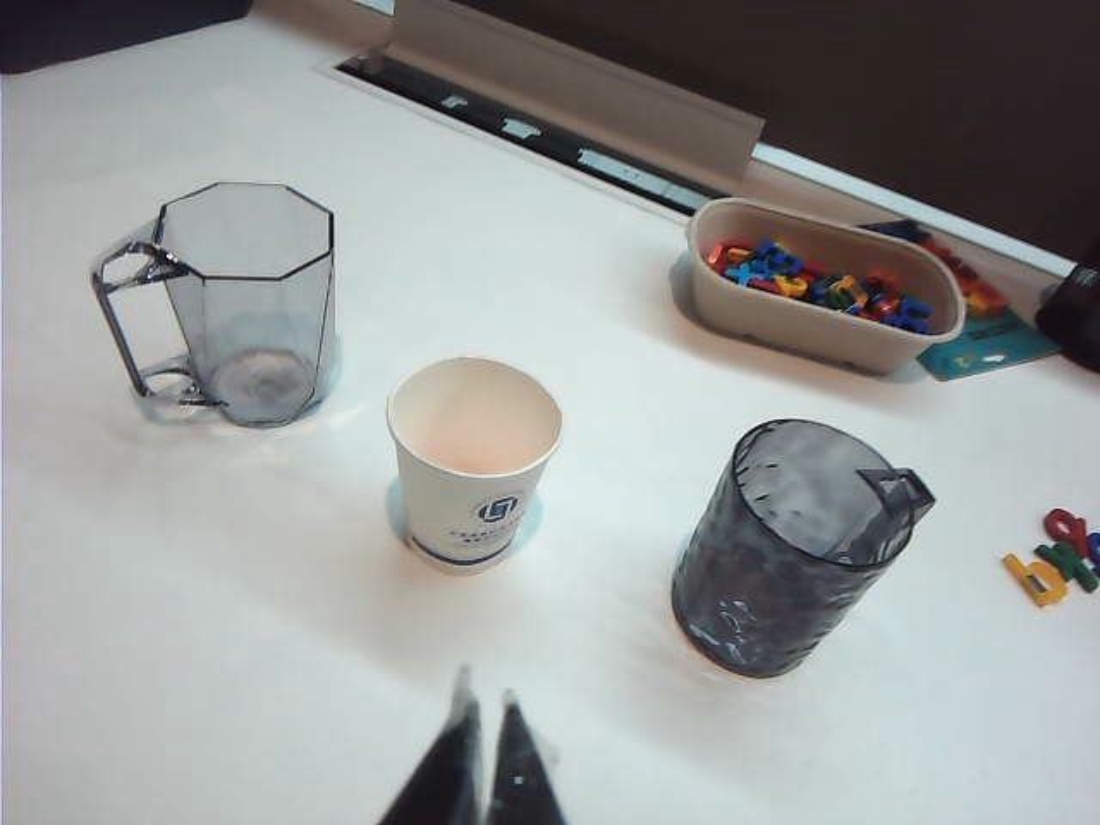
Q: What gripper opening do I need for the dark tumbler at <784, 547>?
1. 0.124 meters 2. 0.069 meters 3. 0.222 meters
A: 2. 0.069 meters
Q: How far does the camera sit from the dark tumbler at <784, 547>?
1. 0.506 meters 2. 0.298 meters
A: 2. 0.298 meters
